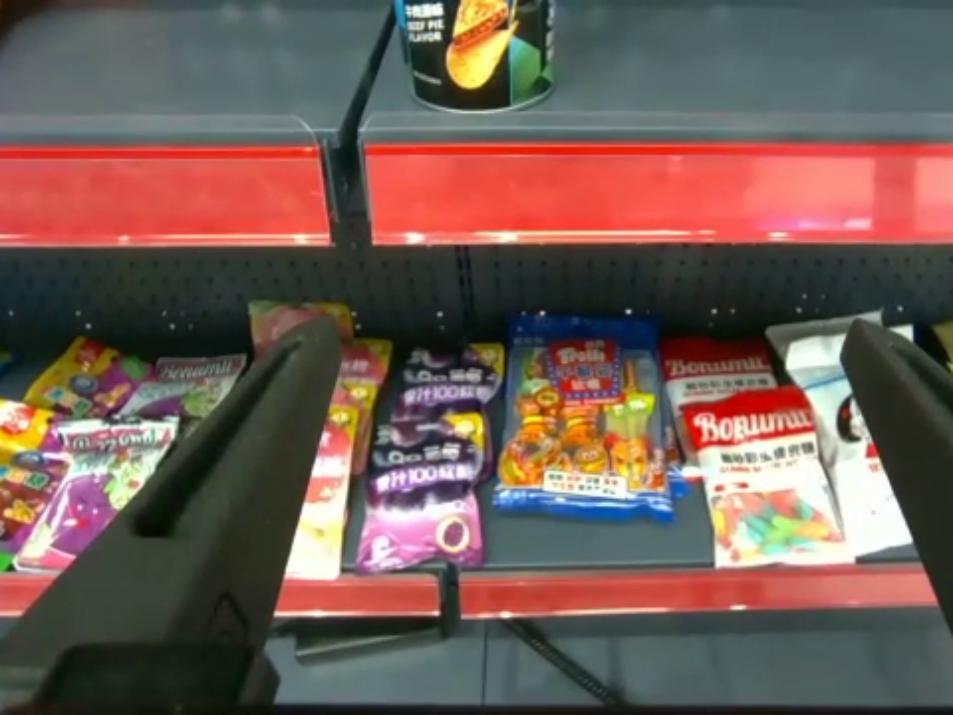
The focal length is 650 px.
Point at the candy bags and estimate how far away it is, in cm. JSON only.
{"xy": [578, 406], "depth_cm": 63.0}
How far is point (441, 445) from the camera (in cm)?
62.1
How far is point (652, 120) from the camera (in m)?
0.261
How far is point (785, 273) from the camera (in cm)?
70.5
